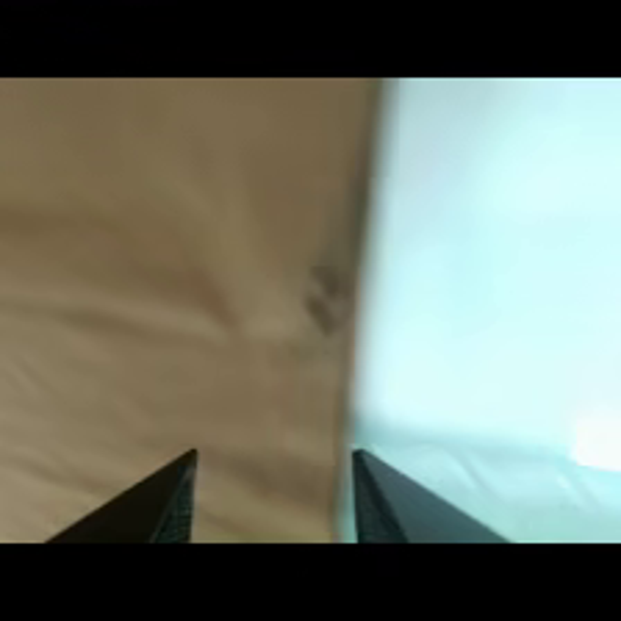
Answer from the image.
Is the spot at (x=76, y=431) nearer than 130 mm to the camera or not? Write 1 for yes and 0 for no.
0

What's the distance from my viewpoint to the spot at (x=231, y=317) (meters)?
0.247 m

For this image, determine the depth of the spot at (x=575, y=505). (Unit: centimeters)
24.1 cm

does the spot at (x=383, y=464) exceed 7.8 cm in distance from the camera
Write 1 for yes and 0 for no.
1

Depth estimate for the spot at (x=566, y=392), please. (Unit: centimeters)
21.7 cm

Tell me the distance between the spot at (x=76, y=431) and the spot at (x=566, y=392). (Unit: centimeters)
22.6 cm

